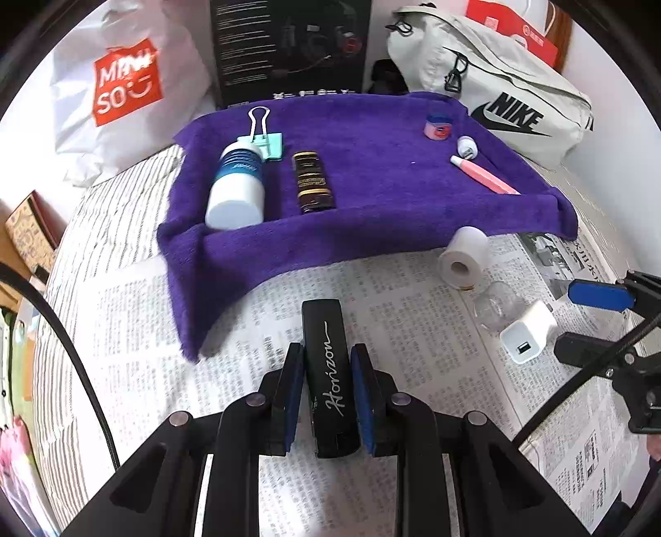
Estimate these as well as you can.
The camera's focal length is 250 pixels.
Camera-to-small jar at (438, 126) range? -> 22.8 centimetres
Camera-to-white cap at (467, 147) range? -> 21.5 centimetres
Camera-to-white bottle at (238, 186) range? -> 13.7 centimetres
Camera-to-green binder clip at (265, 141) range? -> 19.8 centimetres
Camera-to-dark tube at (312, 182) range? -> 17.4 centimetres
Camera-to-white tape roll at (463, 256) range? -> 12.9 centimetres
